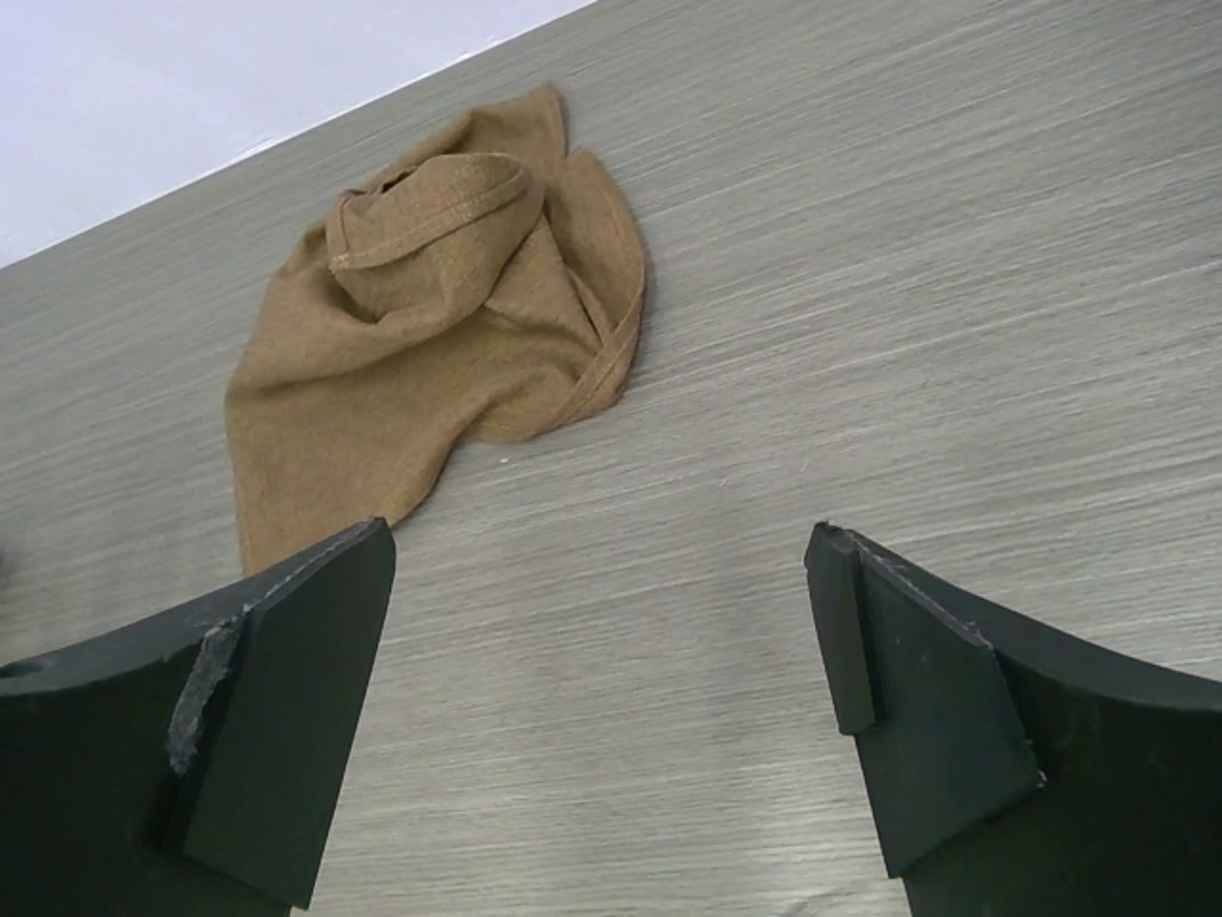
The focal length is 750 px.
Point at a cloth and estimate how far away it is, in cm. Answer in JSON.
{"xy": [461, 300], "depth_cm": 38.8}
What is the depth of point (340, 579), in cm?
12.4
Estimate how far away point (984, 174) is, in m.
0.367
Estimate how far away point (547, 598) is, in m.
0.375
